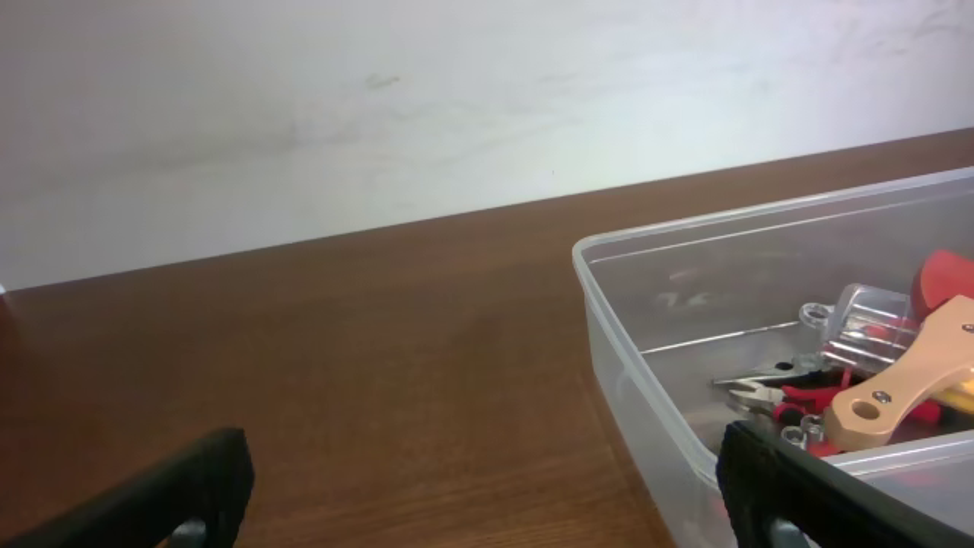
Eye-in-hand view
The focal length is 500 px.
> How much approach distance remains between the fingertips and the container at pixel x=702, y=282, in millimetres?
About 230 mm.
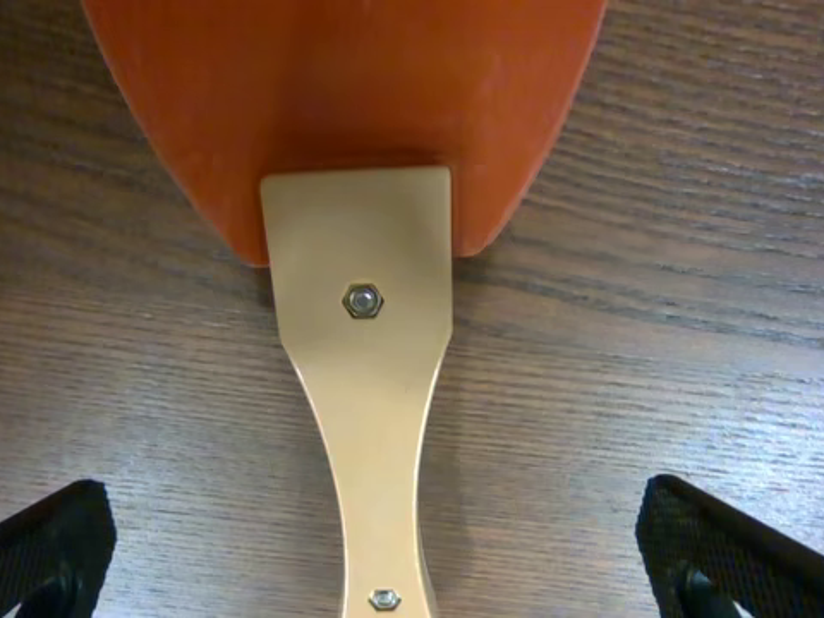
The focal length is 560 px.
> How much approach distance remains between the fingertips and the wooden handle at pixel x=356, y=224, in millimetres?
About 26 mm.
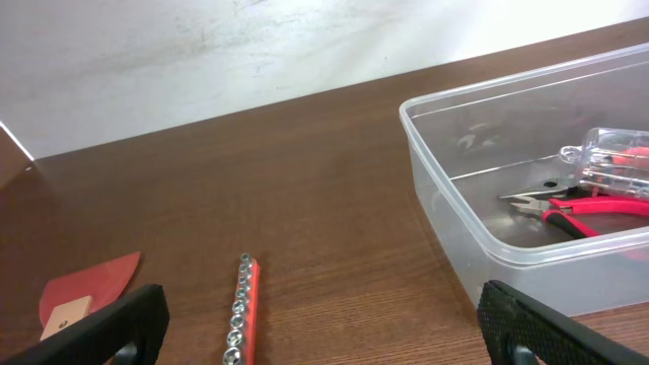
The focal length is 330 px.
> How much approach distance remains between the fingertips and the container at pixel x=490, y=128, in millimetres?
About 237 mm.
